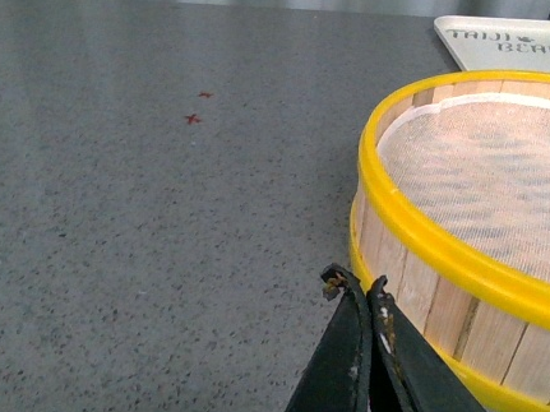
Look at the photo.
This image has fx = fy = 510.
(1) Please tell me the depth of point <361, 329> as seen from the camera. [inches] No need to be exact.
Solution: 3 inches.
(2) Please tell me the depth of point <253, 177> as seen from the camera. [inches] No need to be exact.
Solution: 13 inches.
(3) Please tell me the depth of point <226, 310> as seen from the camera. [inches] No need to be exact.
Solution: 10 inches.
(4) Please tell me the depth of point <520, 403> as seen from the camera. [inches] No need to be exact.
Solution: 7 inches.
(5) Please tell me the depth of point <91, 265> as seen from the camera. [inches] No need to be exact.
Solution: 11 inches.
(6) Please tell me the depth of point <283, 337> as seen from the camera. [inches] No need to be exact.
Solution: 9 inches.
